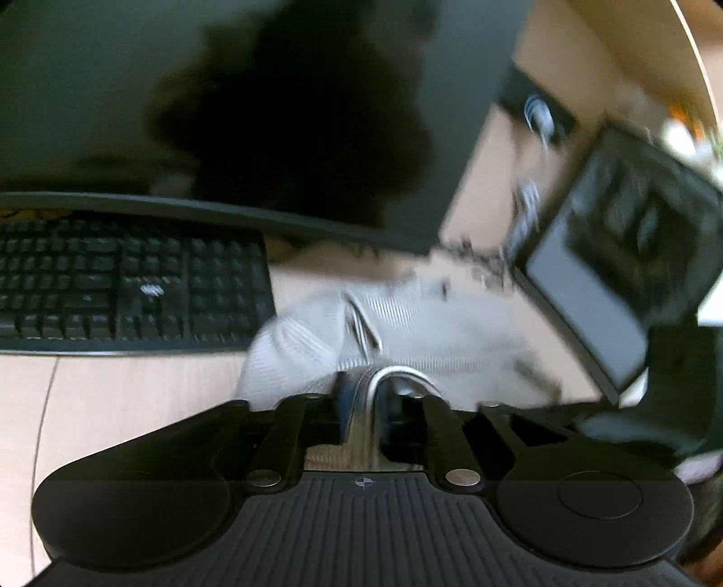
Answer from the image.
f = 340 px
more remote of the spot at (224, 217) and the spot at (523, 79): The spot at (523, 79)
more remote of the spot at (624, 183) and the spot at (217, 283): The spot at (624, 183)
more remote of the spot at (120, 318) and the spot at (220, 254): The spot at (220, 254)
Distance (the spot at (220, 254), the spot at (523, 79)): 0.52 m
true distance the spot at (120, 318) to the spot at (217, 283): 0.09 m
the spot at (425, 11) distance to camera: 0.21 m
